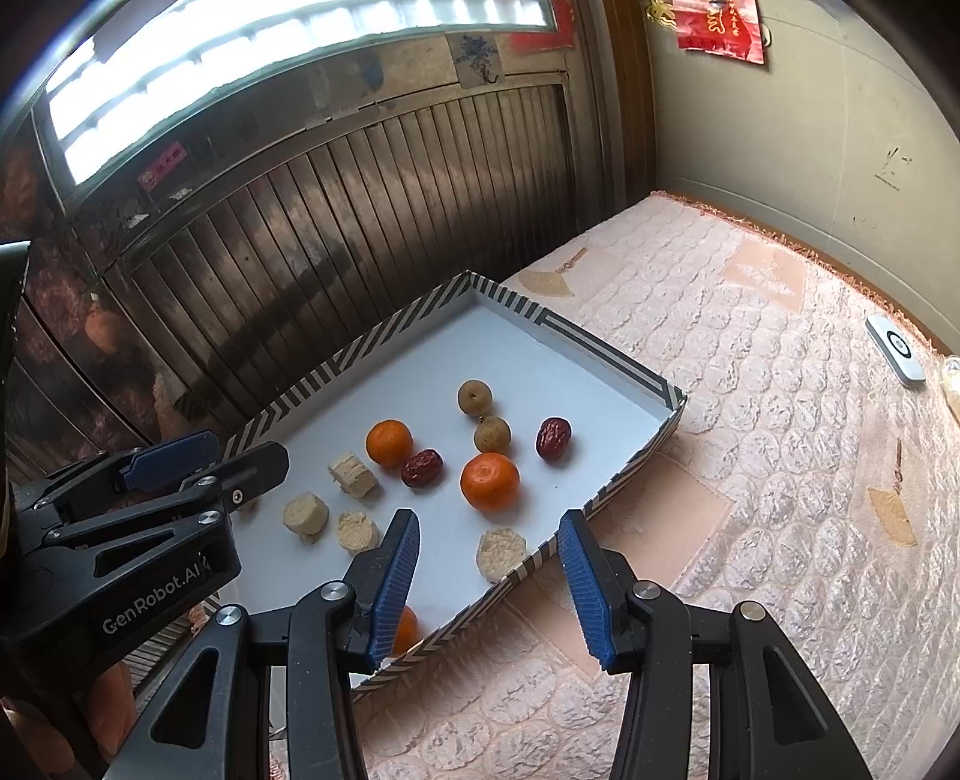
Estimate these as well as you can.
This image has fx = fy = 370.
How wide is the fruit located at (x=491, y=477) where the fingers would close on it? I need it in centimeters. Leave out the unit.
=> 3.3
